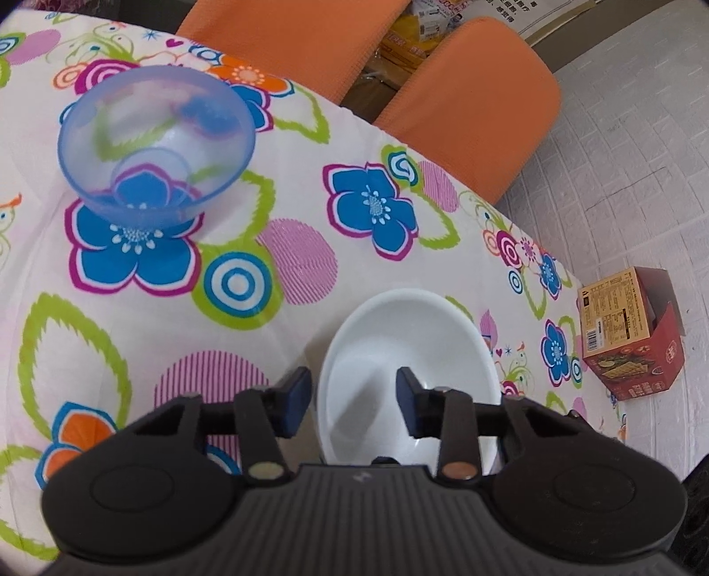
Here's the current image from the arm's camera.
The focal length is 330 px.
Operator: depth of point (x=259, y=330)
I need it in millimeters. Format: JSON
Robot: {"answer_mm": 160}
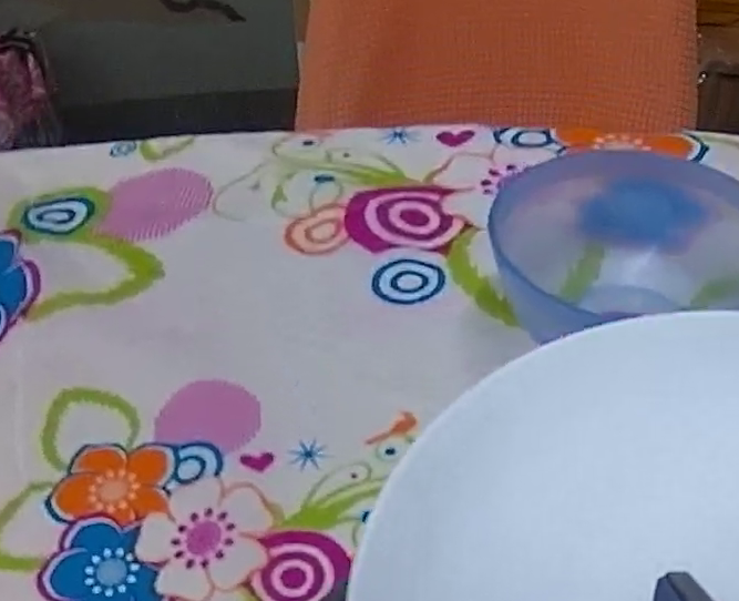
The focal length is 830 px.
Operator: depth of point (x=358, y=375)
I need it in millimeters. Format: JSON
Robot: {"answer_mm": 269}
